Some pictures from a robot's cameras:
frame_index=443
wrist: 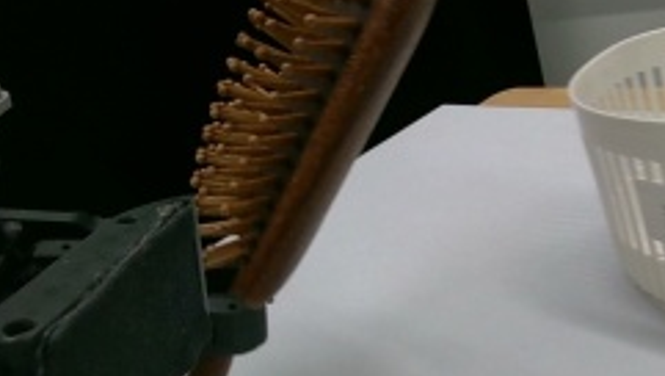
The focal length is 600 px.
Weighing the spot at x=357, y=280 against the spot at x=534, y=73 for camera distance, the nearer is the spot at x=357, y=280.
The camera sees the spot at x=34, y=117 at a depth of 4 feet.
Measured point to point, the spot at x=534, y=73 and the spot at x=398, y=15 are 5 feet apart.
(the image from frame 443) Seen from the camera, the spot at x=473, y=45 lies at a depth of 5 feet.
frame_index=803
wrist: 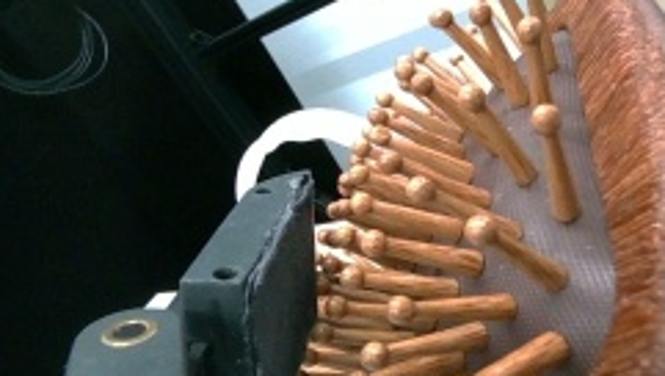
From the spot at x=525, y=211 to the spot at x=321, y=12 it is 5 feet.
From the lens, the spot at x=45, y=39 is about 5 feet away.
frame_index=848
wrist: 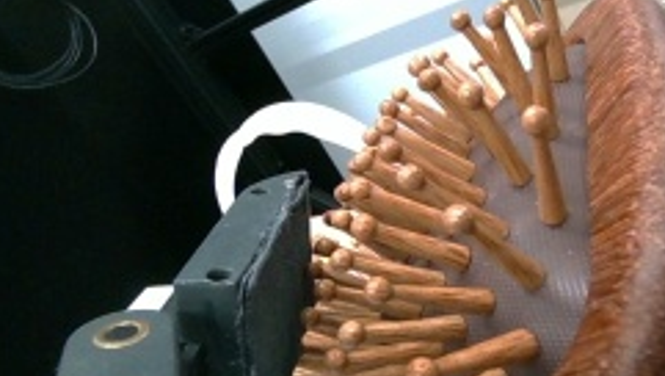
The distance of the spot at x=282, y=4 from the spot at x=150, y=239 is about 2 feet.
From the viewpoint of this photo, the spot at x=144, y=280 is 5 feet away.
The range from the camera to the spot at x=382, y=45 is 5 feet.
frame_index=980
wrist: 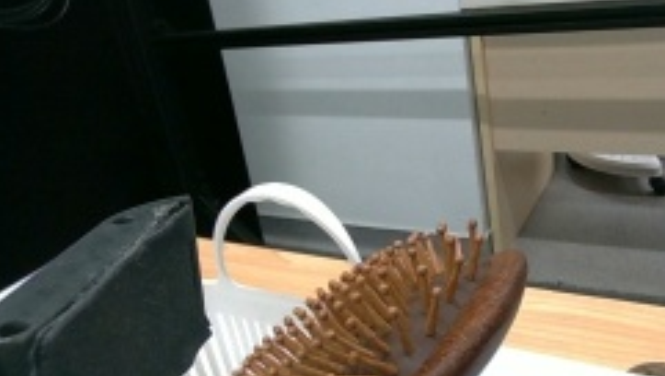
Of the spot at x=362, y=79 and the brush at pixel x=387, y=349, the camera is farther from the spot at x=362, y=79.
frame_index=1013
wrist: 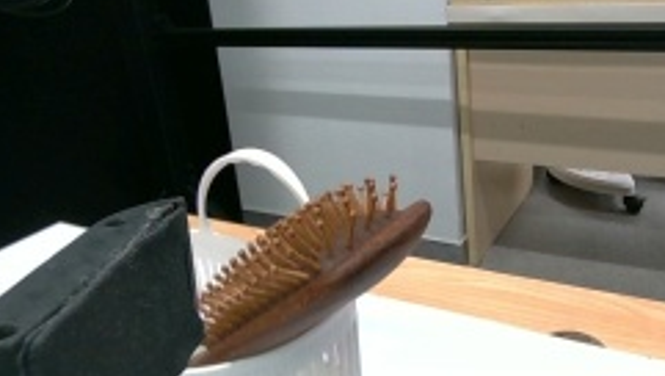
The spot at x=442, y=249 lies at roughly 6 feet from the camera.
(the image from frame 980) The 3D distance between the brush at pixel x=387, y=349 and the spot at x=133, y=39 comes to 5 feet.
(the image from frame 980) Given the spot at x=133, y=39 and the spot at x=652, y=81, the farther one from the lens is the spot at x=133, y=39.
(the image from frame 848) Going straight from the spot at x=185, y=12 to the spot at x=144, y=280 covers 2 feet.
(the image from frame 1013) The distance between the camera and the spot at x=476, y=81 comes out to 5 feet.
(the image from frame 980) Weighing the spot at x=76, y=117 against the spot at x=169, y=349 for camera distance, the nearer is the spot at x=169, y=349.
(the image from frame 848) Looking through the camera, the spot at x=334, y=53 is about 5 feet away.
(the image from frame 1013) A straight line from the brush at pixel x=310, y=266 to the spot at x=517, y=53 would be 4 feet long.
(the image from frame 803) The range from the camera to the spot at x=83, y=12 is 5 feet.
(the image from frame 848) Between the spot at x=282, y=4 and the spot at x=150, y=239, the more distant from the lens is the spot at x=150, y=239.
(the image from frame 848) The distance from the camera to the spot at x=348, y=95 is 5 feet.
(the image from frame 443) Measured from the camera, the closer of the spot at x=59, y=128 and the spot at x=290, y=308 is the spot at x=290, y=308.
